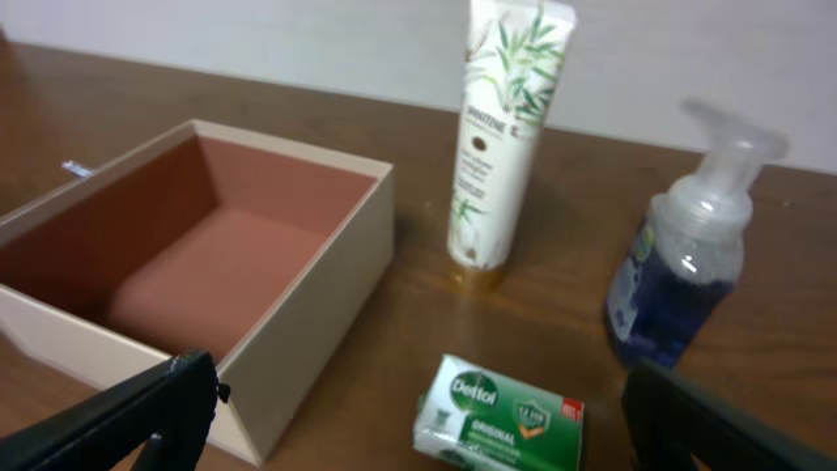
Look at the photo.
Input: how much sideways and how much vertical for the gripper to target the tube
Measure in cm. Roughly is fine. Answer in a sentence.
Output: That's 6 centimetres right and 8 centimetres up.
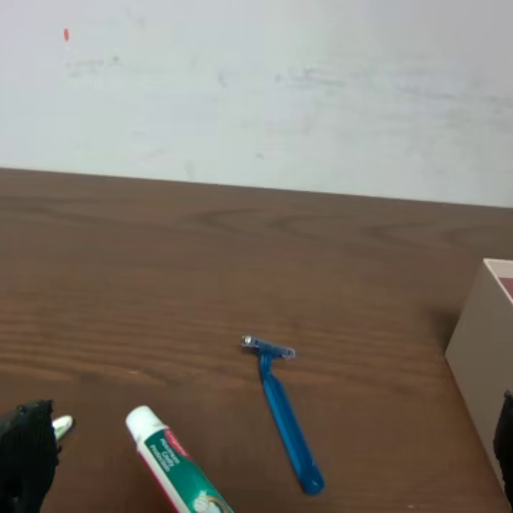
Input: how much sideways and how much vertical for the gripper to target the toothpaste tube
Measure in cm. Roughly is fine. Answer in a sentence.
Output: That's 5 centimetres left and 14 centimetres down.
